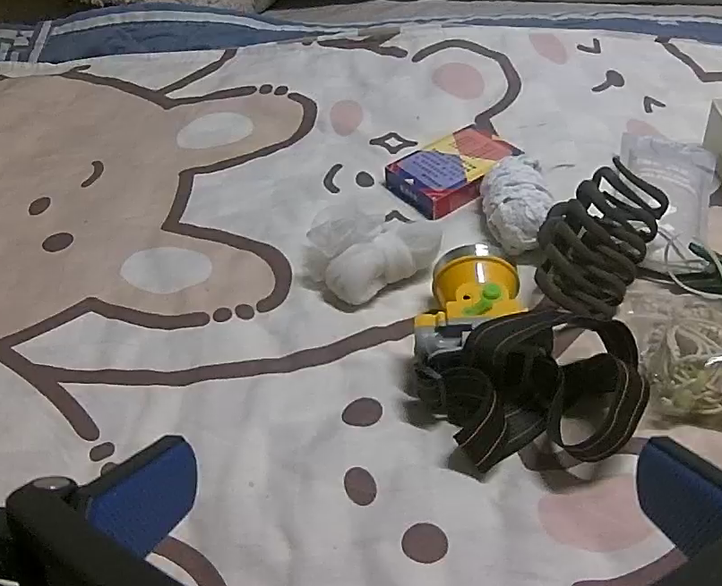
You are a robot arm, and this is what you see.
Q: Is the point at (281, 148) less than 27 centimetres out from the lens?
A: no
Q: Is the tangled black-and-orange elastic strap at (535, 386) less than 80 centimetres out from the lens?
A: yes
Q: Is the cartoon bear print sheet at (60, 261) less than 20 centimetres out from the lens?
A: no
Q: Is the point at (222, 36) less than 120 centimetres out from the lens?
A: yes
Q: Is the point at (652, 434) less than 67 centimetres out from the lens?
A: yes
